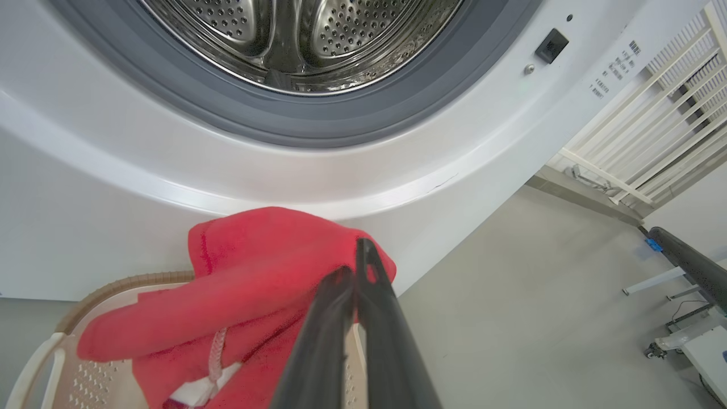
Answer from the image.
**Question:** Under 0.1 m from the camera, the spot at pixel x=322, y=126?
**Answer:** nope

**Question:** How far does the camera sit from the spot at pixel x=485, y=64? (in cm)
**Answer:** 21.4 cm

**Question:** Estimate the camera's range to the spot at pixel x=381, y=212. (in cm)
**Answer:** 30.2 cm

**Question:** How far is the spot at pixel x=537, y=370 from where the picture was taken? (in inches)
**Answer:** 21.9 in

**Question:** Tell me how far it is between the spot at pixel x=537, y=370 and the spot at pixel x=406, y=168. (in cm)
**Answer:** 57.0 cm

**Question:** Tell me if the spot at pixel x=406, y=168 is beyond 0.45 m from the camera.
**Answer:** nope

